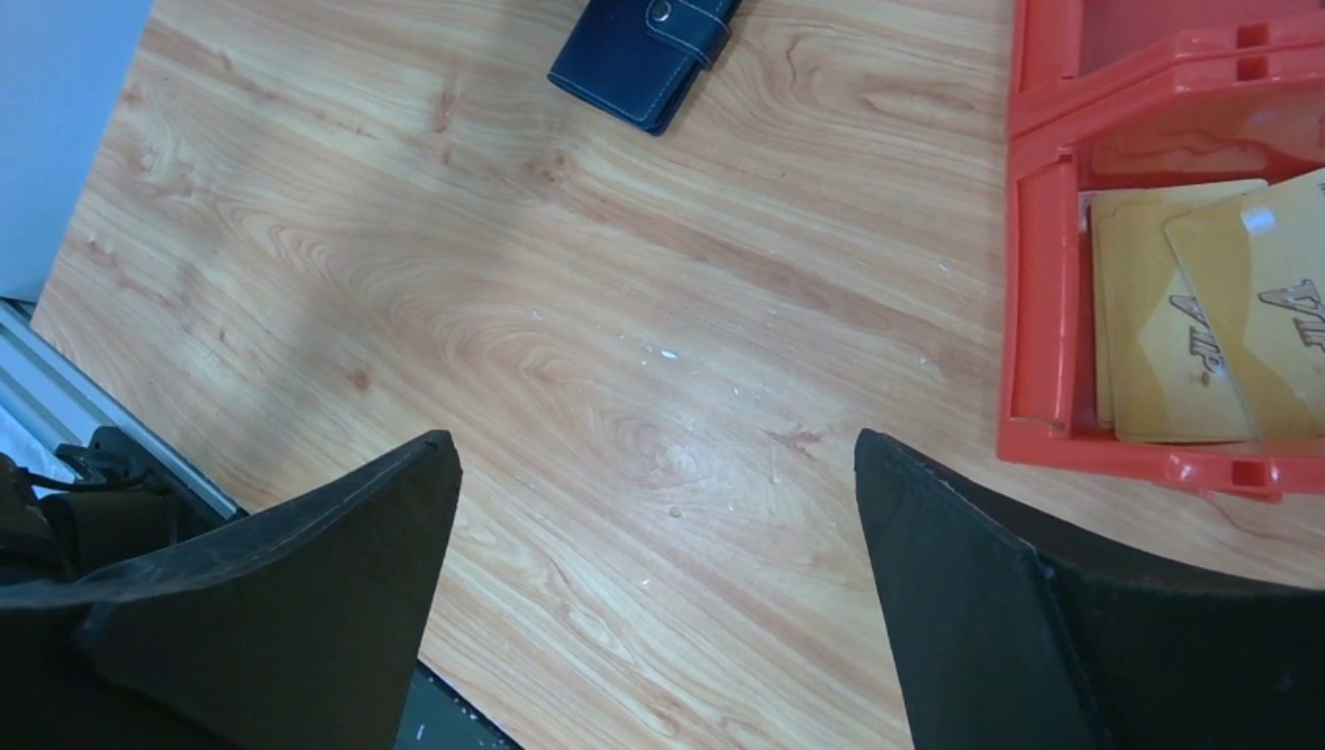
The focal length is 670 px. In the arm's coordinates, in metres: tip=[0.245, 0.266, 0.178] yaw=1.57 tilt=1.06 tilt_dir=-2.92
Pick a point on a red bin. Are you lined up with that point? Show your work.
Red bin: at (1032, 314)
Going straight down, the gripper lands at: (785, 458)
Gap right in the image ≈ 0.098 m
Gap up in the image ≈ 0.048 m
Image right, in the arm's axes = (cos(yaw), sin(yaw)) = (cos(1.57), sin(1.57)) = (0.001, 1.000)
Image up, in the arm's axes = (-sin(yaw), cos(yaw)) = (-1.000, 0.001)
Move = gap right * image right + gap up * image up = 0.098 * (0.001, 1.000) + 0.048 * (-1.000, 0.001) = (-0.048, 0.098) m
New position = tip + move = (0.245, 0.266) + (-0.048, 0.098) = (0.197, 0.364) m
Distance to move = sqrt((-0.048)^2 + 0.098^2) = 0.109 m
Lined up (within 0.02 m)? 0.109 >= 0.02, so no
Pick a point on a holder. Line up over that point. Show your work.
Holder: at (641, 49)
Going straight down, the gripper lands at: (785, 458)
Gap right in the image ≈ -0.059 m
Gap up in the image ≈ 0.201 m
Image right, in the arm's axes = (cos(yaw), sin(yaw)) = (cos(1.57), sin(1.57)) = (0.001, 1.000)
Image up, in the arm's axes = (-sin(yaw), cos(yaw)) = (-1.000, 0.001)
Move = gap right * image right + gap up * image up = -0.059 * (0.001, 1.000) + 0.201 * (-1.000, 0.001) = (-0.201, -0.059) m
New position = tip + move = (0.245, 0.266) + (-0.201, -0.059) = (0.044, 0.207) m
Distance to move = sqrt((-0.201)^2 + (-0.059)^2) = 0.209 m
Lined up before moving (within 0.02 m)? 0.209 >= 0.02, so no
